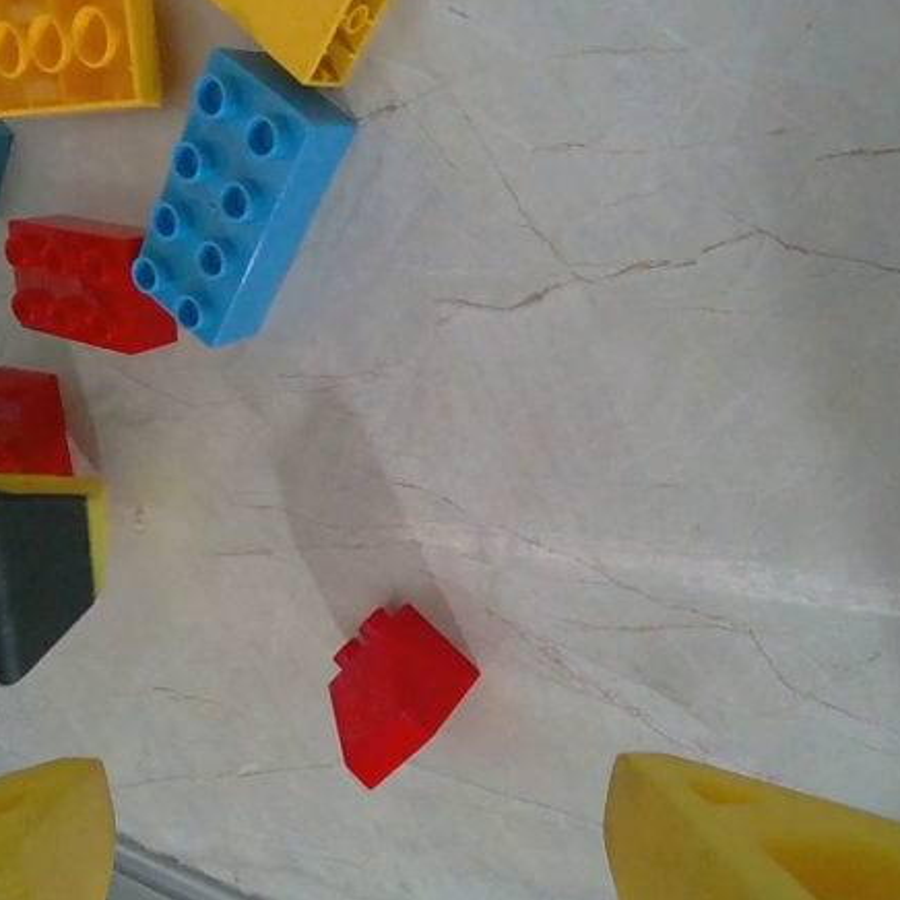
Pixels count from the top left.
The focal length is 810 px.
For the tool tip to get to the red brick near 89,283, move it 7.2 cm left, 2.5 cm up and 15.8 cm forward.
Counting only the direction the gripper points, the lone red lego near 401,692 is ahead of the jaw tips by 9.6 cm.
Counting only the direction the gripper points, the blue brick near 240,197 is ahead of the jaw tips by 13.1 cm.
To center the blue brick near 240,197 on the tool axis, the gripper moves 2.6 cm left and 5.1 cm up.
Relative to the gripper, the lone red lego near 401,692 is on the right.
